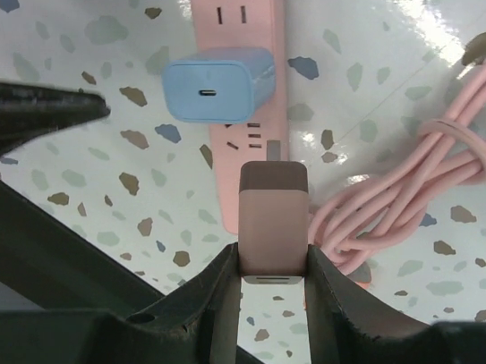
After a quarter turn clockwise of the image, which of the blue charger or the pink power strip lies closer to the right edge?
the blue charger
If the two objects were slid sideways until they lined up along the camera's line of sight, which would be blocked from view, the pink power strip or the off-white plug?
the pink power strip
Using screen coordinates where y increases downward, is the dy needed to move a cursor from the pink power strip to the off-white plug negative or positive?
positive
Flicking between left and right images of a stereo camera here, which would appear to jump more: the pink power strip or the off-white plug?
the off-white plug
